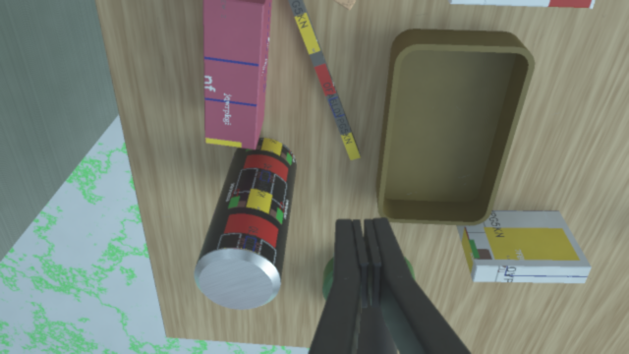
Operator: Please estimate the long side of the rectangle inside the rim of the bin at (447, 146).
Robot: 14 cm.
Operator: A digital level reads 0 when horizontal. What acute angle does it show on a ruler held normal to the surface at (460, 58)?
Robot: 90°.
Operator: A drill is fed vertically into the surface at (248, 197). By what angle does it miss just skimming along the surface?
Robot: 0°.
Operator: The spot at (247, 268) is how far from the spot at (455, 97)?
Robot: 20 cm.
